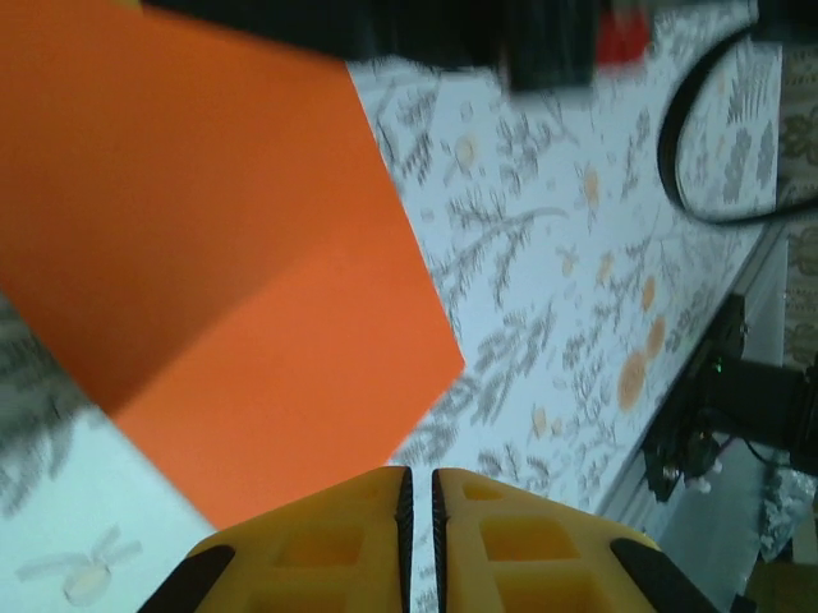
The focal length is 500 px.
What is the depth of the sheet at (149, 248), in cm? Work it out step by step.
Physical size ≈ 9.6 cm
Edges: (15, 303), (380, 156)
Size in pixels = √((380 - 15)² + (303 - 156)²) = 393 px
Distance = focal length · physical size / size in pixels = 500 · 9.6 / 393 = 12.2 cm
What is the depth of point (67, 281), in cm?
9.9
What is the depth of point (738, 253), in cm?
44.2
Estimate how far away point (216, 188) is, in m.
0.117
